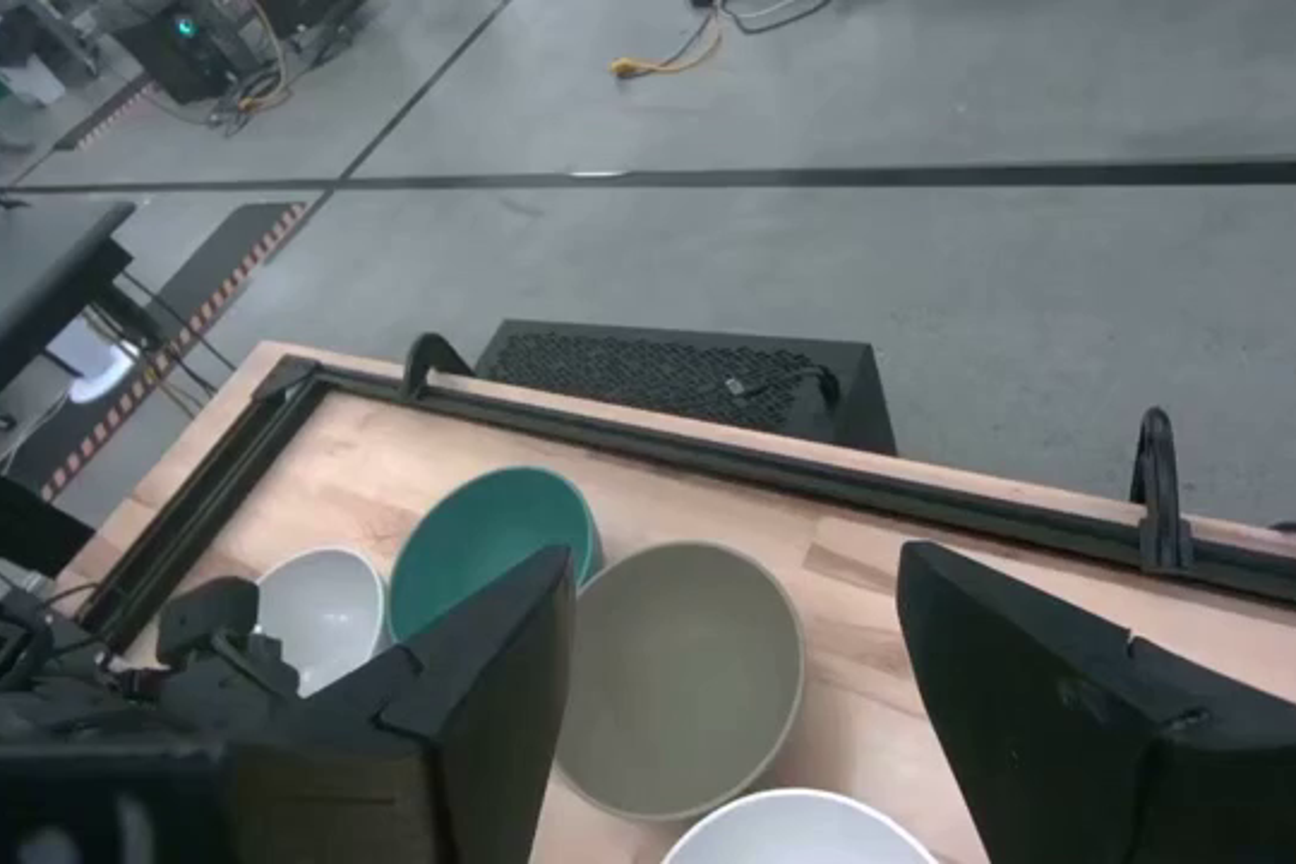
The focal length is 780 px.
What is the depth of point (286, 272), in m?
2.96
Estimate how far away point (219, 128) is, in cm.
430.2
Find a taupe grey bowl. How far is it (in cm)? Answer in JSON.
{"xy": [690, 637], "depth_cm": 45.8}
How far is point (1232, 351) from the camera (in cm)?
139.2
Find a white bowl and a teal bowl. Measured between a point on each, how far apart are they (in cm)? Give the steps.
White bowl: pixel (790, 826), depth ≈ 35.8 cm
Teal bowl: pixel (512, 512), depth ≈ 55.5 cm
Offset across the image ≈ 20.8 cm
Depth offset = 55.5 − 35.8 = 19.7 cm
Straight-line distance = √(offset across the image² + depth offset²) = √(20.8² + 19.7²) = 28.6 cm
